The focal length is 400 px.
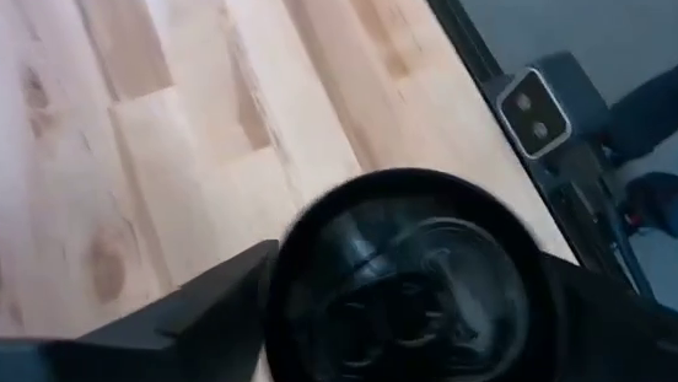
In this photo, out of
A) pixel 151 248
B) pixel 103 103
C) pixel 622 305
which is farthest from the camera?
pixel 103 103

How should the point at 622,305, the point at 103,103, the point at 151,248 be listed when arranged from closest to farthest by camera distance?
the point at 622,305 → the point at 151,248 → the point at 103,103

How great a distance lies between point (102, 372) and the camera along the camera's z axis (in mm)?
44

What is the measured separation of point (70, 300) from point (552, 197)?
28.4 centimetres

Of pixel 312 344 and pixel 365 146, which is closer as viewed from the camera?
pixel 312 344

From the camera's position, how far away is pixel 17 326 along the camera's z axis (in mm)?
220

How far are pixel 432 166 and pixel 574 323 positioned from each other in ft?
0.58

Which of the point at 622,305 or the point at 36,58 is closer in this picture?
the point at 622,305

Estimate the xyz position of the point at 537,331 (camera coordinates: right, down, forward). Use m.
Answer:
(0.038, 0.027, 0.073)

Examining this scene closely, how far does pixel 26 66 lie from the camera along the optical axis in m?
0.27

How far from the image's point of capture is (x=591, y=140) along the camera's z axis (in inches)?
7.91

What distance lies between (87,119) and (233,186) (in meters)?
0.10

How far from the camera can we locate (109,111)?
0.26 metres

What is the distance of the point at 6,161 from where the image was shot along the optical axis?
0.25 m

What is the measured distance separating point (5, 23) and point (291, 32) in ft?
0.62

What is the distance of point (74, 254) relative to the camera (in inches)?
9.09

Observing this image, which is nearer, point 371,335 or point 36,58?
point 371,335

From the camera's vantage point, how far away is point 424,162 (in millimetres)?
246

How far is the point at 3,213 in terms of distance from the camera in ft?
0.78

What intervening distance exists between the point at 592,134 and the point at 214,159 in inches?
8.38

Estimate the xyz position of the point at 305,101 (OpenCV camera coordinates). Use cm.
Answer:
(-2.1, -5.8, 25.8)

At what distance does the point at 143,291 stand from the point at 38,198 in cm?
8.6

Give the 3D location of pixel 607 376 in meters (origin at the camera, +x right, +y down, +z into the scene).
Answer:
(0.047, 0.032, 0.066)
